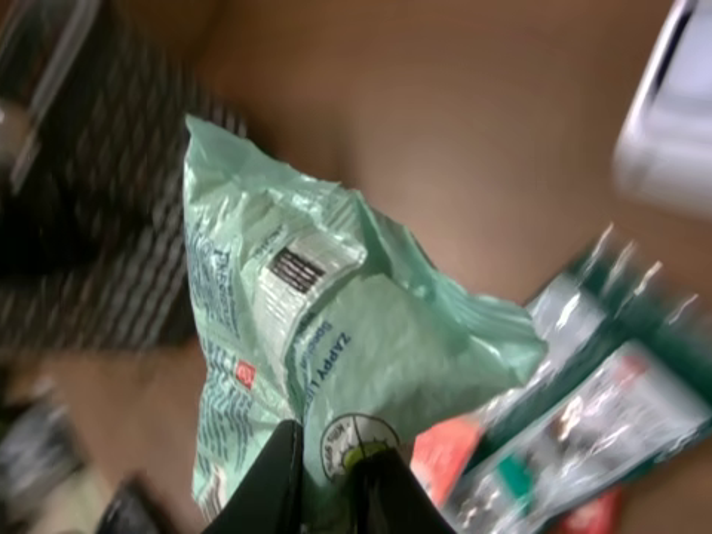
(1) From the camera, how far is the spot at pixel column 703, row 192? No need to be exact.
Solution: 34 centimetres
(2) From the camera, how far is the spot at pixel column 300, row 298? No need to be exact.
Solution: 10 centimetres
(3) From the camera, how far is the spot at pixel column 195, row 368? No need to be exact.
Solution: 62 centimetres
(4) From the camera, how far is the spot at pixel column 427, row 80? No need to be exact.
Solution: 53 centimetres
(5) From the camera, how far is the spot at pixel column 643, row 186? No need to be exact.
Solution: 38 centimetres
